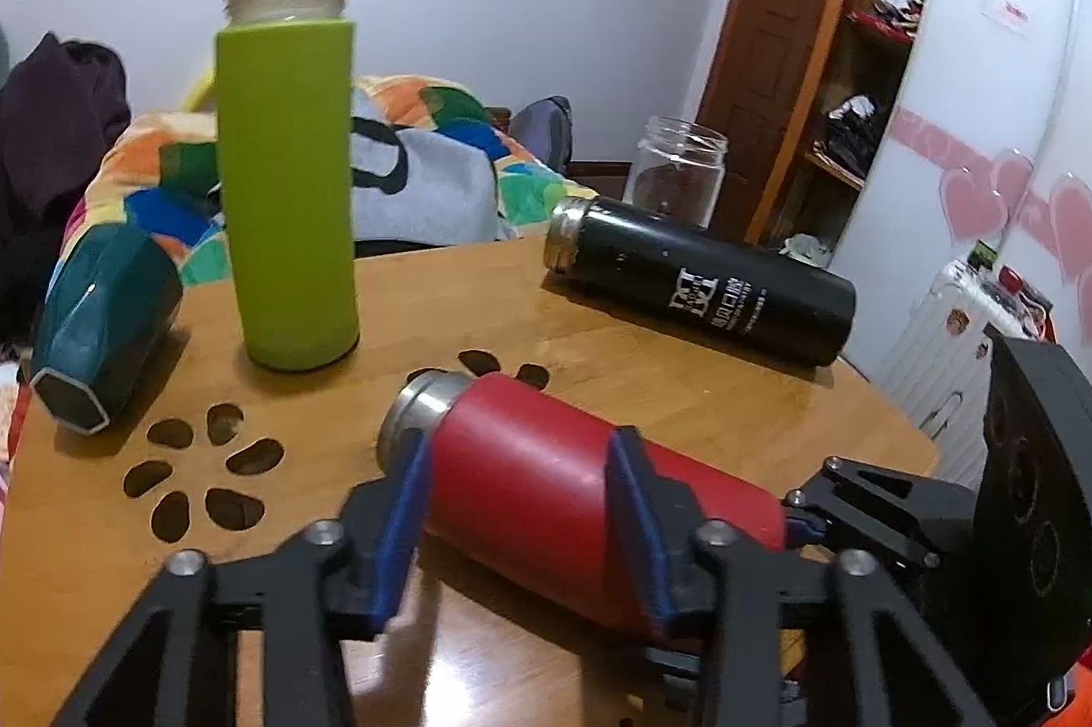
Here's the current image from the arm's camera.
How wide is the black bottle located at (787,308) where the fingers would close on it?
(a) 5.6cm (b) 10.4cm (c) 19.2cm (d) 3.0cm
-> (a) 5.6cm
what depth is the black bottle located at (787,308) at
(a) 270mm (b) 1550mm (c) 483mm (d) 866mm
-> (a) 270mm
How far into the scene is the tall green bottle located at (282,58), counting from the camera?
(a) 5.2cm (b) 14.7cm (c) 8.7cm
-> (b) 14.7cm
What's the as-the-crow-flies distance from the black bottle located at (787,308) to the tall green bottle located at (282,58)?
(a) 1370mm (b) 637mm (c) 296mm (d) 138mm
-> (c) 296mm
